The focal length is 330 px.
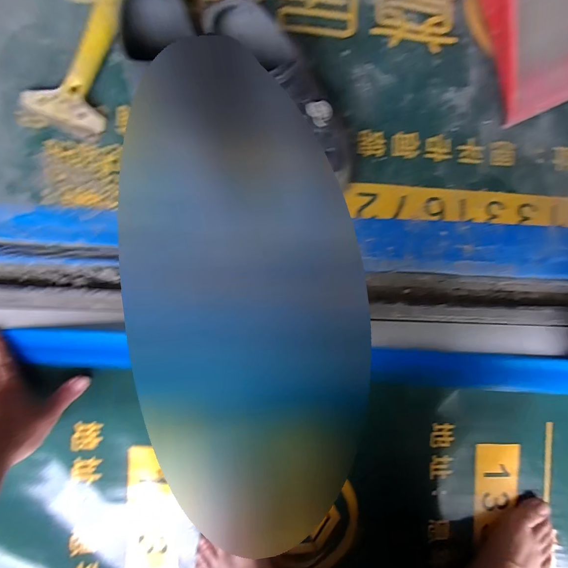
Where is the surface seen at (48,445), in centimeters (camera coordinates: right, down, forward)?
(-33.7, 23.8, 50.0)

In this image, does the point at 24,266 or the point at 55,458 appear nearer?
the point at 24,266

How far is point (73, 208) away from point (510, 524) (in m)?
0.73

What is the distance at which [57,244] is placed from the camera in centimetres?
45.2

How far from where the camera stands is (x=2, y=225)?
44.5 cm

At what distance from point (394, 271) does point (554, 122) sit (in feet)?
1.04

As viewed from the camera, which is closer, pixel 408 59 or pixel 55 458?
pixel 408 59

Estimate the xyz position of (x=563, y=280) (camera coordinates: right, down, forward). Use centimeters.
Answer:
(40.5, -0.5, 44.1)

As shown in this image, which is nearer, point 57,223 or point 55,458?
point 57,223

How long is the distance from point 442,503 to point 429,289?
12.69 inches

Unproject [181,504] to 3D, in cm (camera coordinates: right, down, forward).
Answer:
(-13.7, 30.3, 44.8)

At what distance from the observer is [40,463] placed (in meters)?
0.49

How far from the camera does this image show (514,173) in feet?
1.47

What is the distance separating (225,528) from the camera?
445mm

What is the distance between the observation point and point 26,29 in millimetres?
454

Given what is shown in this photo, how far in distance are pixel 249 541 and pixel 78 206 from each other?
495 millimetres

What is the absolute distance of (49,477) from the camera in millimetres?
494

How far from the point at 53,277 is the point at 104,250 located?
0.07 meters

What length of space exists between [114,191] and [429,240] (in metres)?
0.41

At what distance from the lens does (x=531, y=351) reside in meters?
0.46

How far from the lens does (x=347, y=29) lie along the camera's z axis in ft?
1.51
